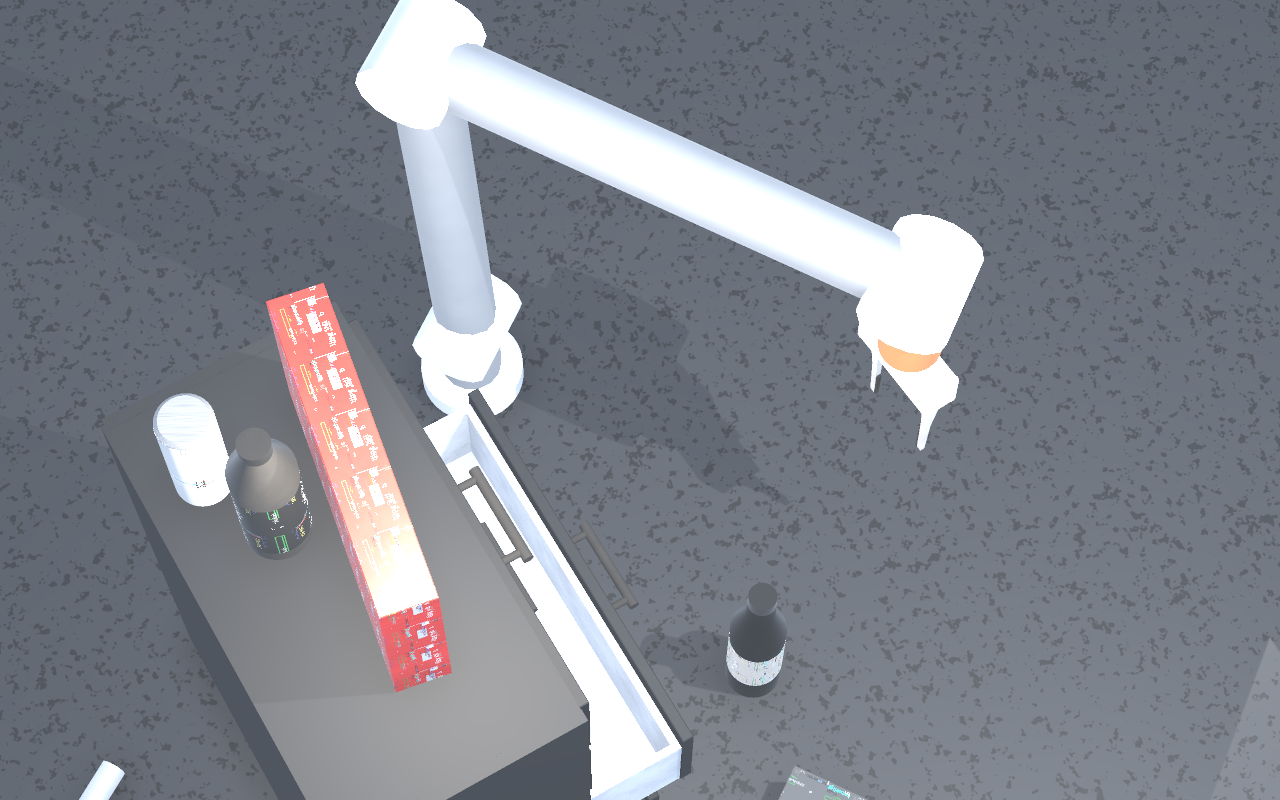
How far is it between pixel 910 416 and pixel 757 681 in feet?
1.272

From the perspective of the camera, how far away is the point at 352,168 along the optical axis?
126.00 inches

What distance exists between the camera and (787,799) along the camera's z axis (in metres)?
2.812

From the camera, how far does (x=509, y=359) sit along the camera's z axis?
305.6cm

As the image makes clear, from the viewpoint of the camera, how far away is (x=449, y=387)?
304.1cm

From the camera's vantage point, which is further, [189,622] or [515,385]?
[515,385]

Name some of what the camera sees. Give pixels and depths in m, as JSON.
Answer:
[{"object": "box", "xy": [360, 488], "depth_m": 2.215}, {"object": "bottle", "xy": [756, 643], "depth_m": 2.786}]

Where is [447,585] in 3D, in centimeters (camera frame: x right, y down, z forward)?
(-17.0, 16.4, 237.7)

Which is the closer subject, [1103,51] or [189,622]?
[189,622]

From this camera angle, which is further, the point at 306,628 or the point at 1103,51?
the point at 1103,51

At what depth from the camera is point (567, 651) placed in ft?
9.135

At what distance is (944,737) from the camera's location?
290.7cm

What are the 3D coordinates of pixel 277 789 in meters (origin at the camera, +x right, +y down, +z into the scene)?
(-0.372, 0.400, 2.761)

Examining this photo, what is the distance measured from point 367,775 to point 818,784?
2.201ft

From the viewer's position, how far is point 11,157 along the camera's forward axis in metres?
3.203

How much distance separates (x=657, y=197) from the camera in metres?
2.454

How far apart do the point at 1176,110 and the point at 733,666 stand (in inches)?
36.13

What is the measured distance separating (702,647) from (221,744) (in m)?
0.532
